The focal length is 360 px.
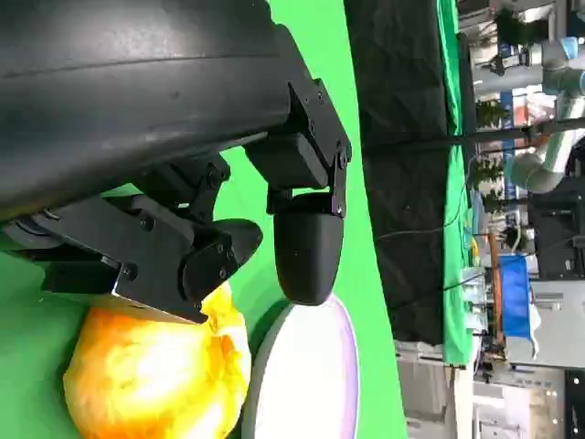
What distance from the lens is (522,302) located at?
3.335 feet

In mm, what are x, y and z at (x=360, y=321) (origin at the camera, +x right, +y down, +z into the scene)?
(86, 138, 494)

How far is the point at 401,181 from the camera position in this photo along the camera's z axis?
958mm

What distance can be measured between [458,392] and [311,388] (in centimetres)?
107.8

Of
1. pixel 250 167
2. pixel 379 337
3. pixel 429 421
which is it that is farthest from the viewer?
pixel 429 421

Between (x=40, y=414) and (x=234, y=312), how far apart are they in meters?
0.097

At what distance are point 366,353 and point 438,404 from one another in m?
0.993

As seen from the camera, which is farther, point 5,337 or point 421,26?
point 421,26

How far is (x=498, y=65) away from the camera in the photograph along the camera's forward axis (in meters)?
1.404

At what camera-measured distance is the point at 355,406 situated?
38.2 cm

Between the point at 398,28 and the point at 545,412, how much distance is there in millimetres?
6216

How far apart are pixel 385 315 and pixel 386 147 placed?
0.478 meters

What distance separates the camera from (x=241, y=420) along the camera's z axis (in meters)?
0.243

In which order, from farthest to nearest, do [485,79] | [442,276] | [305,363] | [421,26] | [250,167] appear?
[485,79]
[442,276]
[421,26]
[305,363]
[250,167]

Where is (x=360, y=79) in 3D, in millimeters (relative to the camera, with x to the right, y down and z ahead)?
(162, -364, 919)

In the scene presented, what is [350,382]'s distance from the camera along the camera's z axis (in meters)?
0.392

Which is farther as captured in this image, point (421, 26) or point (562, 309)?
point (562, 309)

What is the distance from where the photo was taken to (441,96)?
0.855 meters

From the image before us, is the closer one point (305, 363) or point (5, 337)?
point (5, 337)

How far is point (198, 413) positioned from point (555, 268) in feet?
8.138

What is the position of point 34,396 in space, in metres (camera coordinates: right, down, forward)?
(-0.102, 0.068, 0.138)

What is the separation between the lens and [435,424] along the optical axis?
1.243 metres

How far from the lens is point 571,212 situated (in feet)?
6.850
